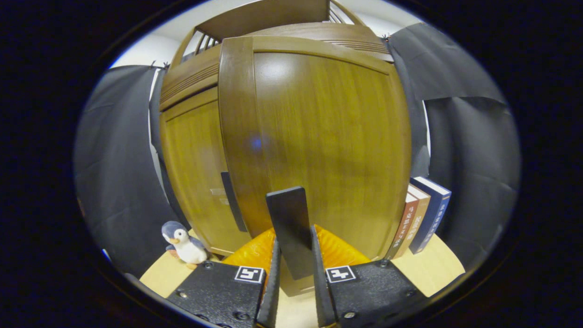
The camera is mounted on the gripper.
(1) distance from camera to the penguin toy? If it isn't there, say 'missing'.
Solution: Approximately 35.0 cm.
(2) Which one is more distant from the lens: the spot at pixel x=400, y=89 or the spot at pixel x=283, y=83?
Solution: I'd go with the spot at pixel x=400, y=89.
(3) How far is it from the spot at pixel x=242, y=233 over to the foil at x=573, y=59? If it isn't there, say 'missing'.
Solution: missing
